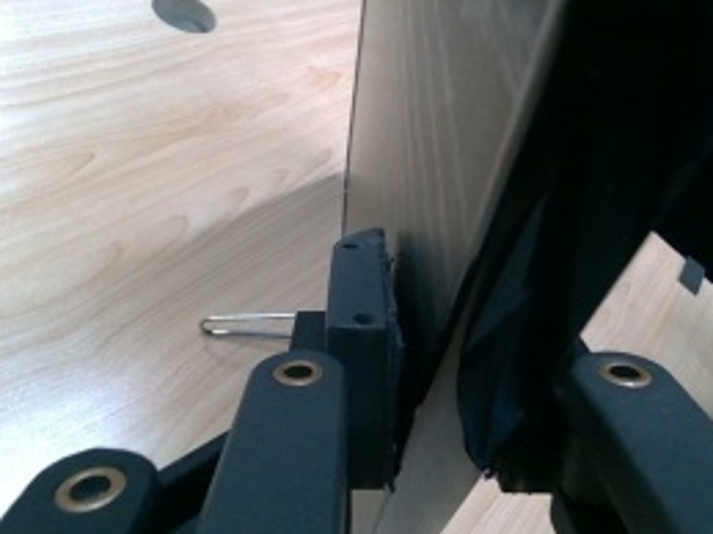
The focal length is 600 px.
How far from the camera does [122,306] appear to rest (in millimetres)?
300

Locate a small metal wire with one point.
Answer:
[238,323]

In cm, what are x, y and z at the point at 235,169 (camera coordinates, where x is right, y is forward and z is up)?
(-7.8, 38.8, 6.3)

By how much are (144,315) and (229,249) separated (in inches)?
2.64

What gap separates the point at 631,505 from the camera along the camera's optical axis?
6.0cm

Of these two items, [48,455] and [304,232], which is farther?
[304,232]

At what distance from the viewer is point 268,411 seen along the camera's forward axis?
0.069 m

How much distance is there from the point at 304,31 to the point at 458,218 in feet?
1.624

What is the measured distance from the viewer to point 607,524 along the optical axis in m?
0.073

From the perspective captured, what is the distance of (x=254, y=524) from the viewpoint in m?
0.053

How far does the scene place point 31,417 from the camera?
25.4 centimetres

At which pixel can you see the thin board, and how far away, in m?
(441, 150), 0.079 m

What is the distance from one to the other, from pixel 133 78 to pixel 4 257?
0.165m

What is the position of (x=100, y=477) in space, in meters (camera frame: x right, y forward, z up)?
(-0.027, 0.062, -0.022)

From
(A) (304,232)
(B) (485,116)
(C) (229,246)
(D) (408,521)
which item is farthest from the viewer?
(A) (304,232)

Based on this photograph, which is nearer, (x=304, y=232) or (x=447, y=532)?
(x=447, y=532)

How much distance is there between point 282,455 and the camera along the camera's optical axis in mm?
62

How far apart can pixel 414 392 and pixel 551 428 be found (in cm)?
1.9

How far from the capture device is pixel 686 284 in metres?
0.529
